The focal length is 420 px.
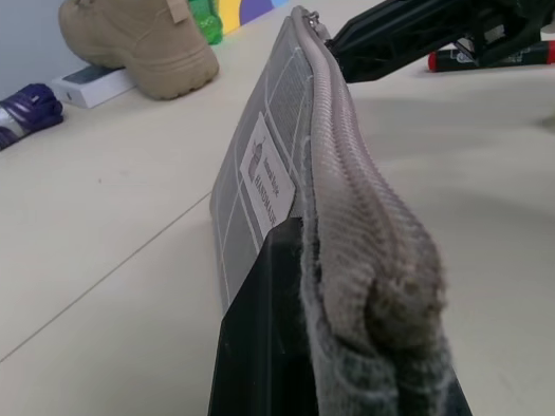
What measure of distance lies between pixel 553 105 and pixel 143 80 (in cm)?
39.7

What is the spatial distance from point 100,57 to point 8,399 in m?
0.443

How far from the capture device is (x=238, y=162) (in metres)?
0.172

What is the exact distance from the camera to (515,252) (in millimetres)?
195

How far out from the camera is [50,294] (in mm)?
248

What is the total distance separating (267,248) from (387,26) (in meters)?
0.176

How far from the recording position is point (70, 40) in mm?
545

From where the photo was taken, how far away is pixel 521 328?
164 millimetres

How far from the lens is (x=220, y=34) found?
2.046ft

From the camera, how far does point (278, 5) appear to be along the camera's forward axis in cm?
75.1

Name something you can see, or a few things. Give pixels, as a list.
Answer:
- red marker (515, 53)

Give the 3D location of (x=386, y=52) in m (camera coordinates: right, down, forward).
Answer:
(0.057, -0.082, 0.216)

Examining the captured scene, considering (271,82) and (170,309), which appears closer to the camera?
(271,82)

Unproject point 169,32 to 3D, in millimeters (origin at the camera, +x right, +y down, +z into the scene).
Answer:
(-113, -185, 428)

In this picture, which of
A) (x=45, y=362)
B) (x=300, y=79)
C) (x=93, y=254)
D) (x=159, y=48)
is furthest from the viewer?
(x=159, y=48)

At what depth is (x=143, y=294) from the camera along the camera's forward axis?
23.1cm

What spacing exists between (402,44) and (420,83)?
0.544 feet

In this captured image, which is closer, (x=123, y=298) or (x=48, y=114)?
(x=123, y=298)
